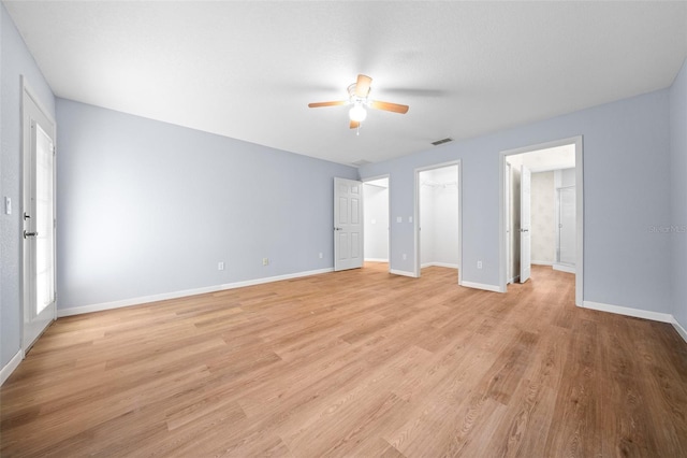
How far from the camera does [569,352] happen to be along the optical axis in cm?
202

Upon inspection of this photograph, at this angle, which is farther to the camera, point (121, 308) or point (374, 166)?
point (374, 166)

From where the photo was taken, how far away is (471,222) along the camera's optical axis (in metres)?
4.20

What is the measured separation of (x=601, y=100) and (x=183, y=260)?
5933 mm

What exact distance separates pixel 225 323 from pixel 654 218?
490cm

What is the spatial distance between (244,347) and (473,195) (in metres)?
4.03

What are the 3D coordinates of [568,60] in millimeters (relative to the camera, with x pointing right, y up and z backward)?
(2042, 1526, -2221)

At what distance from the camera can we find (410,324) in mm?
2594

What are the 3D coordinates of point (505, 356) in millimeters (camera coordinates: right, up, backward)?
(1288, -1014, -1949)

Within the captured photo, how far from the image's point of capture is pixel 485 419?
51.8 inches

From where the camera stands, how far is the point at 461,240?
4.35 metres

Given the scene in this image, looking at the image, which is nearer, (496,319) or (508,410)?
(508,410)

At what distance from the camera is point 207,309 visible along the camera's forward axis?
3131mm

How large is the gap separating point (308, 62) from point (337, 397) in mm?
2684

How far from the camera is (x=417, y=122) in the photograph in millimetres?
3529

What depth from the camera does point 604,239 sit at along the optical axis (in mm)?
3018

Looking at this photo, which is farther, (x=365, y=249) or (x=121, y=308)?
(x=365, y=249)

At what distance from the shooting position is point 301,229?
17.1 ft

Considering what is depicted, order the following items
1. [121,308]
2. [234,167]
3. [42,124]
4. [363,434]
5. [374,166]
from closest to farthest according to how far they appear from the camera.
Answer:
[363,434], [42,124], [121,308], [234,167], [374,166]

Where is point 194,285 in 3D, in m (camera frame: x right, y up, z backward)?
(-2.32, -0.88, -3.81)

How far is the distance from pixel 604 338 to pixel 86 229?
5.73 m

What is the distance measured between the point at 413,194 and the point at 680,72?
3338 millimetres

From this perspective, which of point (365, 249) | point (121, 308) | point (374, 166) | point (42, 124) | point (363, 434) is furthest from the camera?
point (365, 249)
